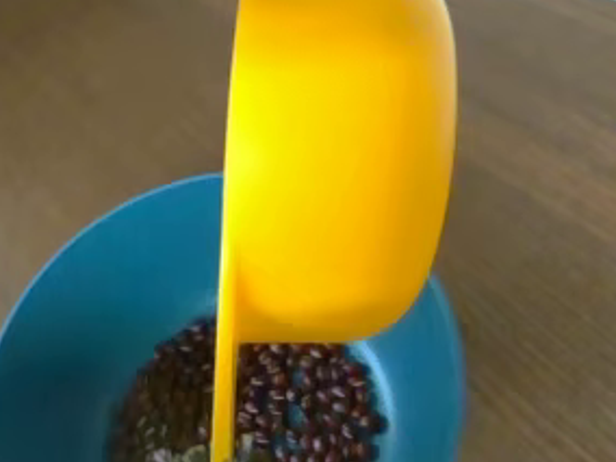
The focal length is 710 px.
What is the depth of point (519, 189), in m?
0.37
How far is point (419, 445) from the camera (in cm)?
24.7
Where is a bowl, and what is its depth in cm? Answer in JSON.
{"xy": [122, 289], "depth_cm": 30.7}
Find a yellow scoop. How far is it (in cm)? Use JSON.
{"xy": [343, 74], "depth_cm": 9.6}
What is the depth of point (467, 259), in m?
0.35
